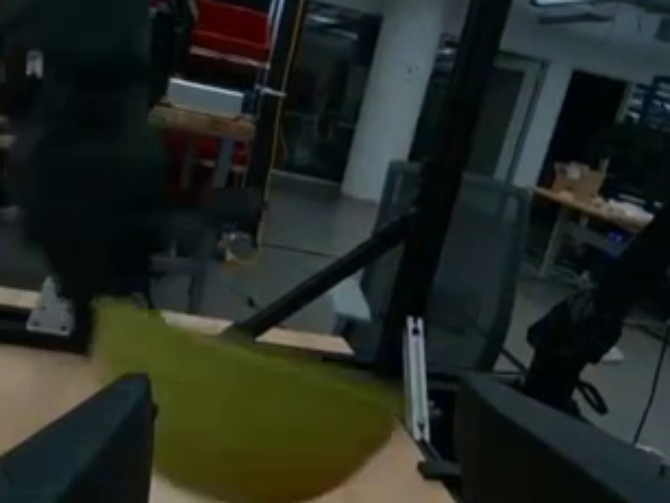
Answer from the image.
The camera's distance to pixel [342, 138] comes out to 4.7m.
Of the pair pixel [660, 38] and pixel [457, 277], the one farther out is pixel [660, 38].
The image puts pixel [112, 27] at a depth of 0.3m.
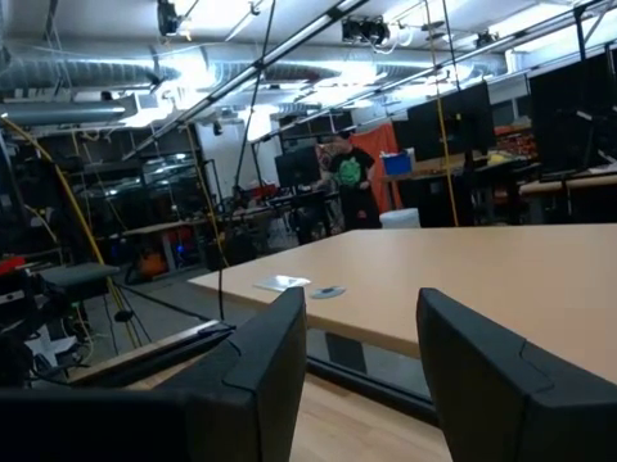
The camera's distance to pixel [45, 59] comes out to 4.1m.
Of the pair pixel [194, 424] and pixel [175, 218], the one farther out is pixel [175, 218].
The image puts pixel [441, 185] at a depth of 3.1m.
